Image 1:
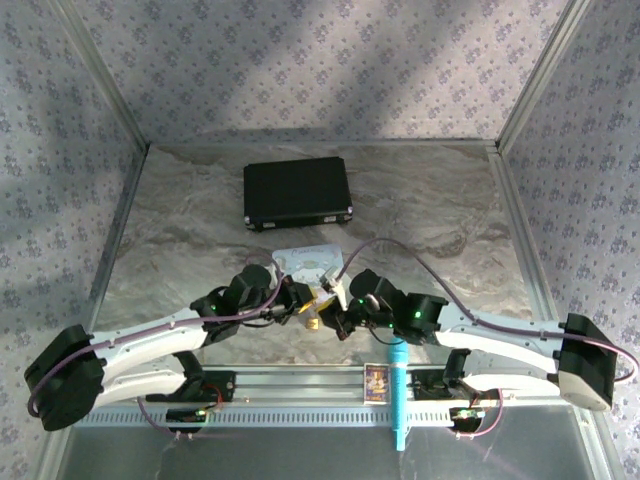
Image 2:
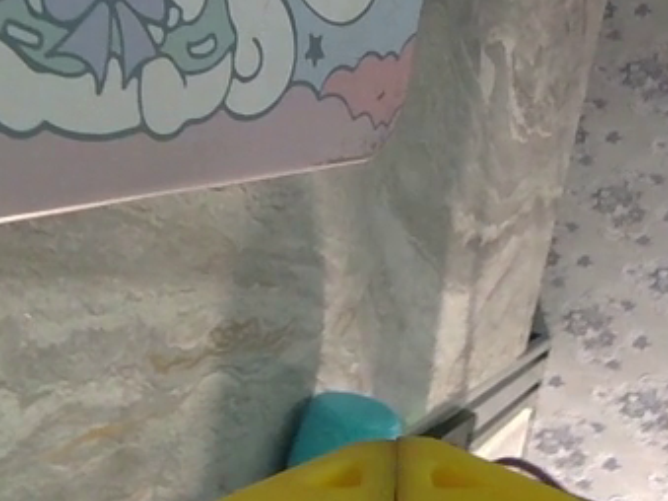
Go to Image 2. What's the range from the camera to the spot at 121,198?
104 millimetres.

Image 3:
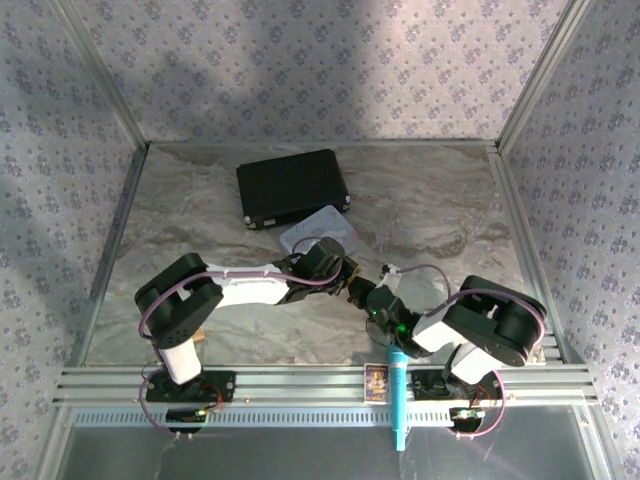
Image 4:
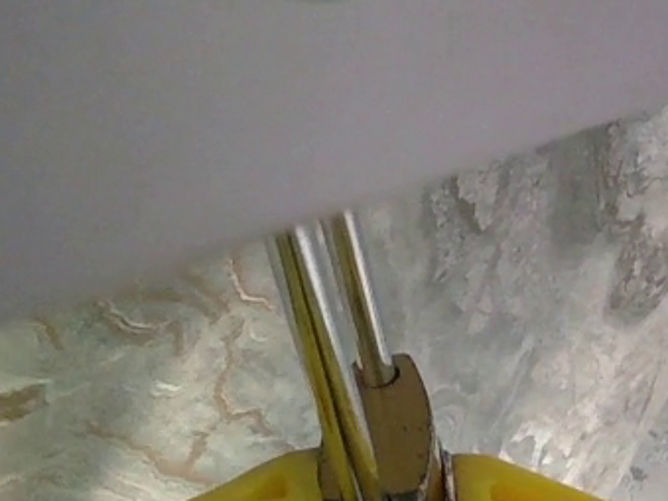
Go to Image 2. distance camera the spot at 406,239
374 millimetres.

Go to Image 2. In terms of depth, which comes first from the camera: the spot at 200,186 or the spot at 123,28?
The spot at 123,28.

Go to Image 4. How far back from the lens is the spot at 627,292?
331 millimetres.

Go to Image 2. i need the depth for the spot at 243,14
115 millimetres.

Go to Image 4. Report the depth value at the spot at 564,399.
328 millimetres.

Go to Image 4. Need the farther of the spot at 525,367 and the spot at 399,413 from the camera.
The spot at 525,367.

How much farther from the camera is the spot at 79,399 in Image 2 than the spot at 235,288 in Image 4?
70 millimetres.

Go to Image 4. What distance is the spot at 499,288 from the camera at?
231 millimetres.

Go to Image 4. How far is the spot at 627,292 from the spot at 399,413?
280 millimetres.

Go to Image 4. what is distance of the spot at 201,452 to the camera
161 millimetres.

